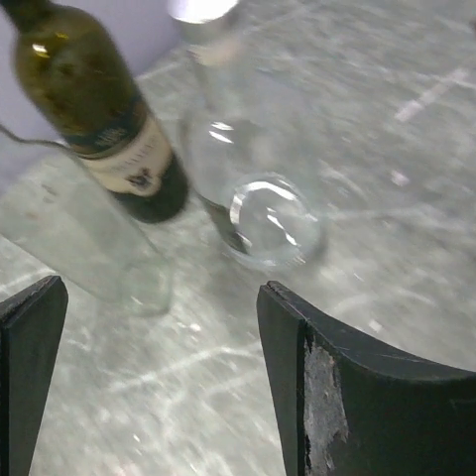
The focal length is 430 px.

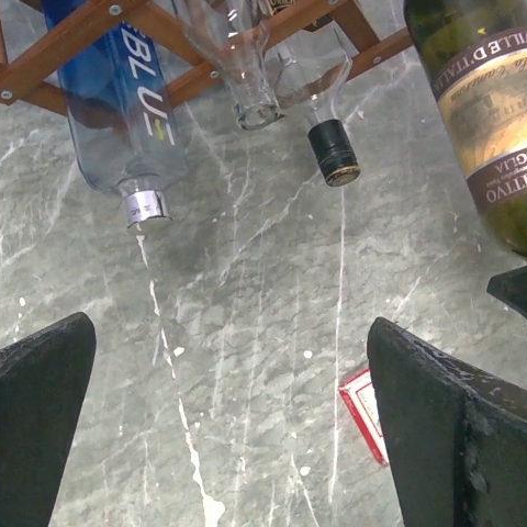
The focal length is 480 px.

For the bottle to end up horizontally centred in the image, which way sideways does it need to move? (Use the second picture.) left
